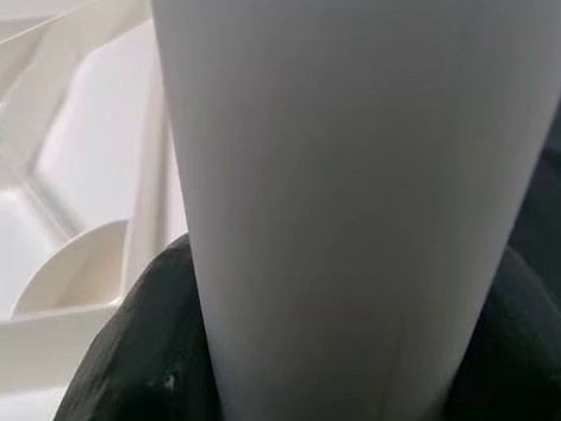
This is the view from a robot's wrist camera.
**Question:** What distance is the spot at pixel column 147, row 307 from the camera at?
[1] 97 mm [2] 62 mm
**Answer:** [2] 62 mm

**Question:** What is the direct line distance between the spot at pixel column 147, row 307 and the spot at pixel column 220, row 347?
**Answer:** 11 mm.

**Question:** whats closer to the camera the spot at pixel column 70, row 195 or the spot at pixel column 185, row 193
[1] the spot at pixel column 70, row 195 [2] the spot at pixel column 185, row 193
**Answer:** [2] the spot at pixel column 185, row 193

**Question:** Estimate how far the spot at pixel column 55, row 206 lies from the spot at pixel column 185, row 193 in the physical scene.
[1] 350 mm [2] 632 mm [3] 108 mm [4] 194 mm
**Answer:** [4] 194 mm

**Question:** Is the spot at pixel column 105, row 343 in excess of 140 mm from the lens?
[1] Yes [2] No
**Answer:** [2] No

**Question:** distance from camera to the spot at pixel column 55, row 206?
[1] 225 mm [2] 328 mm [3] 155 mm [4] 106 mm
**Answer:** [1] 225 mm

